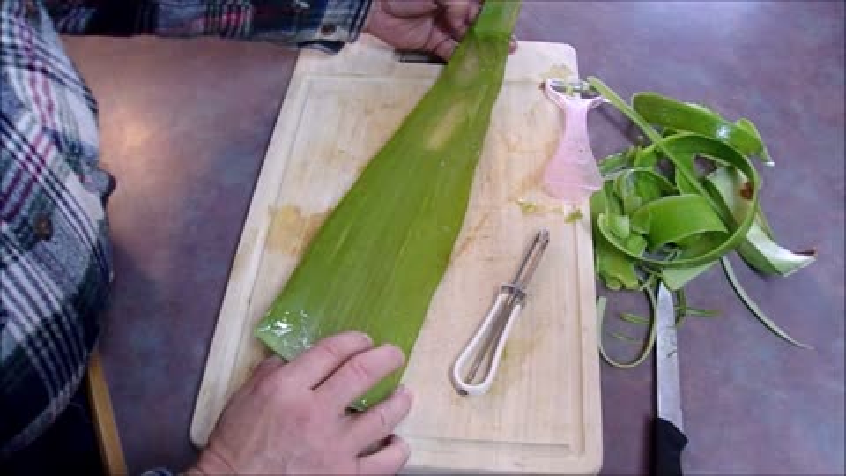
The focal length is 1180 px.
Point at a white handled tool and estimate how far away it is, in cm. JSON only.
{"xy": [496, 327], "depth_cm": 102.6}
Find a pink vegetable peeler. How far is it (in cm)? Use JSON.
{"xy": [573, 143], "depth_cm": 114.9}
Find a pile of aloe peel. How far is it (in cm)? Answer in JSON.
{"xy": [682, 208], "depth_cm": 107.8}
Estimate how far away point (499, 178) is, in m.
1.134
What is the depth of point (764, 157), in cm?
118.2
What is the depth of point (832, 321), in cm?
108.6
